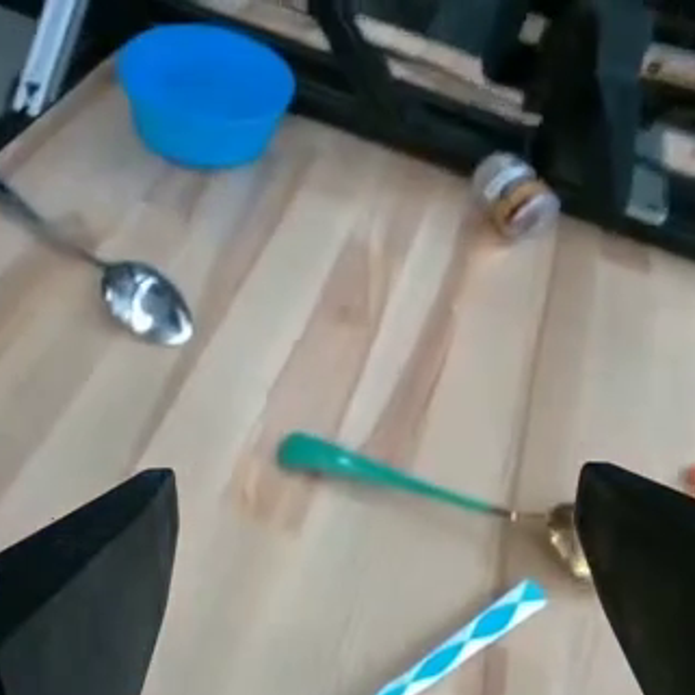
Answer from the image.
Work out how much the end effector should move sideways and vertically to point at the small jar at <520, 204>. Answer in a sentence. The sideways and vertical offset from the gripper's axis to the small jar at <520, 204> is 120 millimeters to the right and 3 millimeters up.
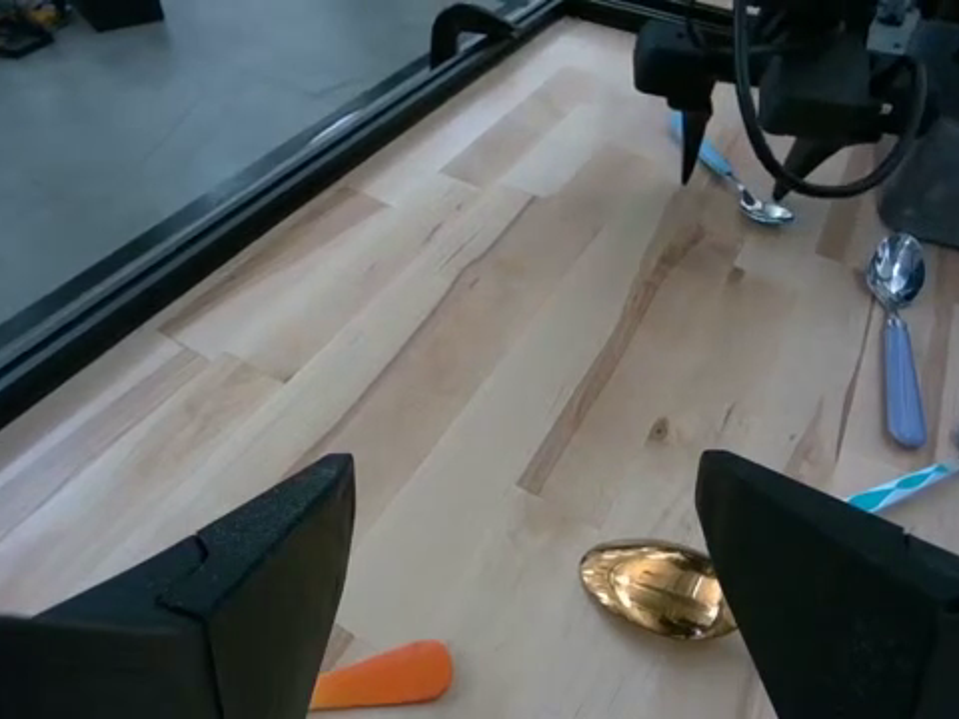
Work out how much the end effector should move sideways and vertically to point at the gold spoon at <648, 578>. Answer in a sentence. The sideways and vertical offset from the gripper's axis to the gold spoon at <648, 578> is 65 millimeters to the right and 121 millimeters down.
